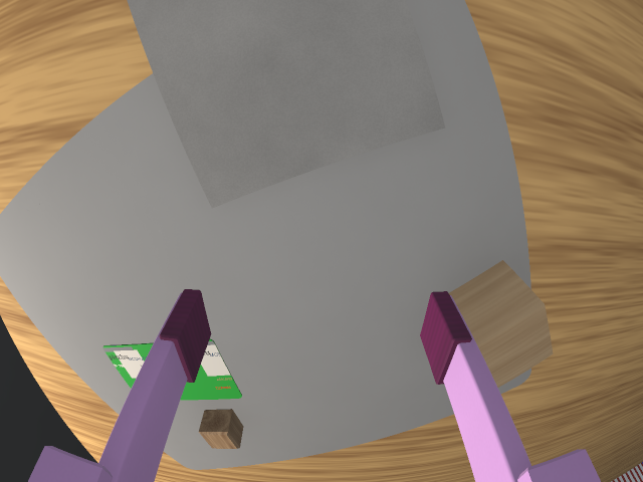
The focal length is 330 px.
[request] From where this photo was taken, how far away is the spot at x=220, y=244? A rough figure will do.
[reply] 0.15 metres
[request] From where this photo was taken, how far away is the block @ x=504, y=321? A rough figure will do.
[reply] 0.12 metres
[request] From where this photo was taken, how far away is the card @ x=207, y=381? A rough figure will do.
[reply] 0.19 metres
